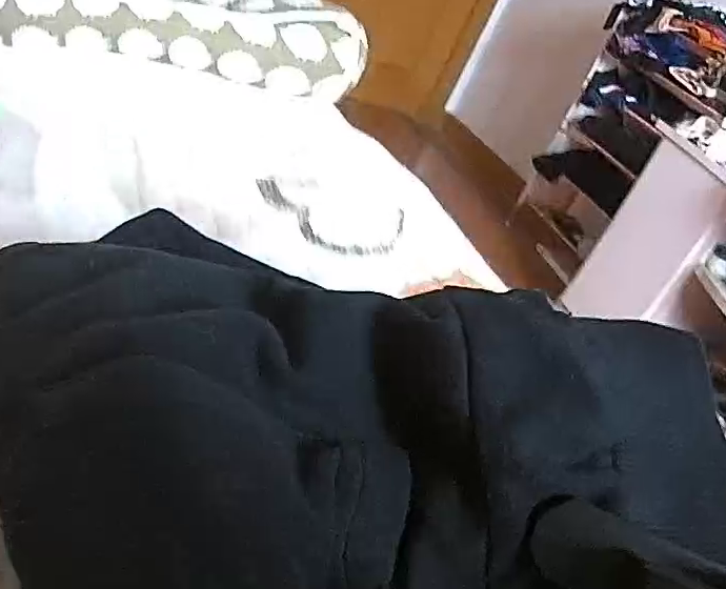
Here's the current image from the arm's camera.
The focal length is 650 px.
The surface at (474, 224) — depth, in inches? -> Looks like 89.8 inches.
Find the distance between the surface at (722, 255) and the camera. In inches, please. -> It's about 56.7 inches away.
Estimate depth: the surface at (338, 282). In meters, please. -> It's about 0.376 meters away.
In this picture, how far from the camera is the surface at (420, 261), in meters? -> The camera is 0.439 meters from the surface at (420, 261).
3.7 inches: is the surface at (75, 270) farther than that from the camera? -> yes
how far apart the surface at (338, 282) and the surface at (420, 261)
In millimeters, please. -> Just about 84 millimeters.
